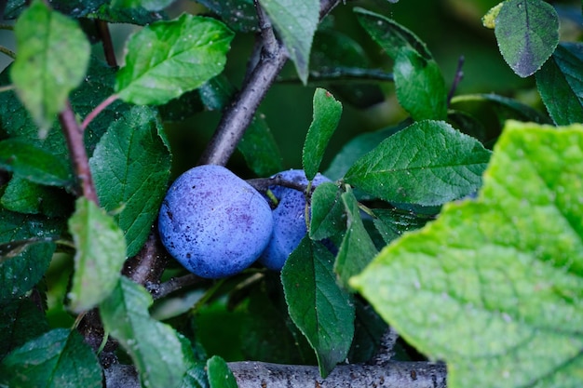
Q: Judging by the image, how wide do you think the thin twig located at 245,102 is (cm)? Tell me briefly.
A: Maybe 0.8 centimeters.
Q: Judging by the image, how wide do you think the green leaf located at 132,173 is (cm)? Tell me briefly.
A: Maybe 2.2 centimeters.
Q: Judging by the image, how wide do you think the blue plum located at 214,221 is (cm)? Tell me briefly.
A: Maybe 3.1 centimeters.
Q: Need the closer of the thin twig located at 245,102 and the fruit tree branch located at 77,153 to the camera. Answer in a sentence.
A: The fruit tree branch is closest.
